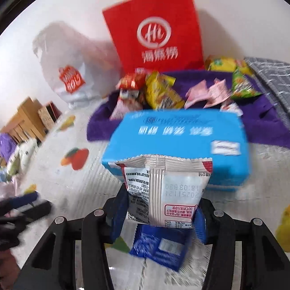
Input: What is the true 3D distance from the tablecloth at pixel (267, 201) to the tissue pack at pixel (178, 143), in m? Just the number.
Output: 0.134
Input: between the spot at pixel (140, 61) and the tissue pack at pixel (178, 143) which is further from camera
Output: spot at pixel (140, 61)
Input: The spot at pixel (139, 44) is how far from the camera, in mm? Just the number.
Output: 290
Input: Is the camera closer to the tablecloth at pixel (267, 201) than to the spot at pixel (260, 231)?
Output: nope
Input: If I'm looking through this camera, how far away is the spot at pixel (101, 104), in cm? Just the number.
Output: 28.4
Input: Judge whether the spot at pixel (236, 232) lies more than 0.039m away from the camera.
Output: yep
